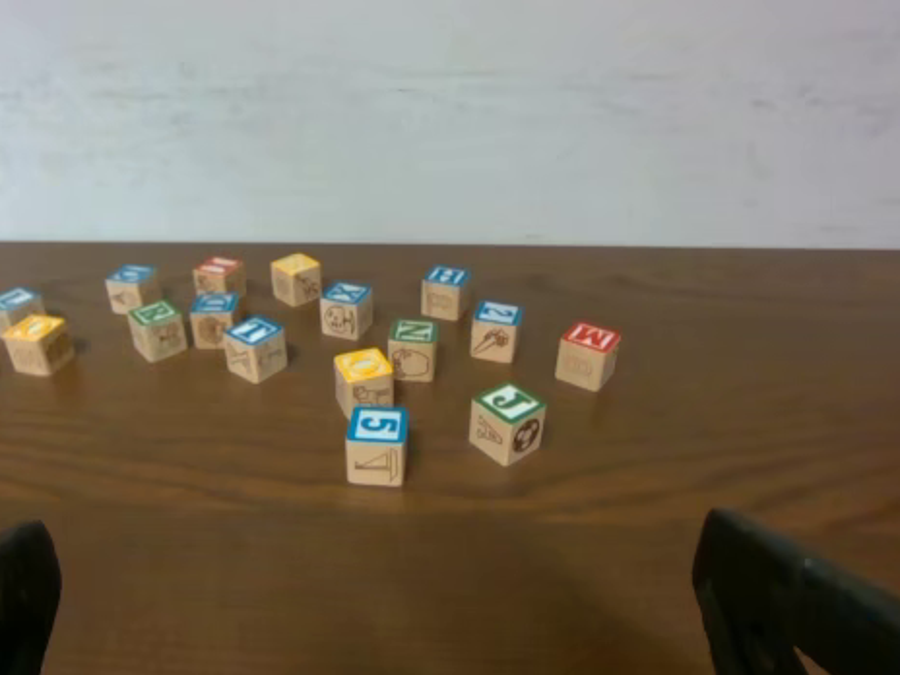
### Suppose a coordinate system puts the block seen at (507, 414) at a lower x than the blue-lettered cube seen at (346, 303). Toward which image side, left or right, does x increase?
Left

### If x runs from the photo's left edge rightward, is the block seen at (507, 414)'s x minus the blue-lettered cube seen at (346, 303)'s x negative?
No

### Which side of the photo, bottom or top, should a crop start from so that the blue-lettered cube seen at (346, 303) disappears before the block seen at (507, 414)?
Top

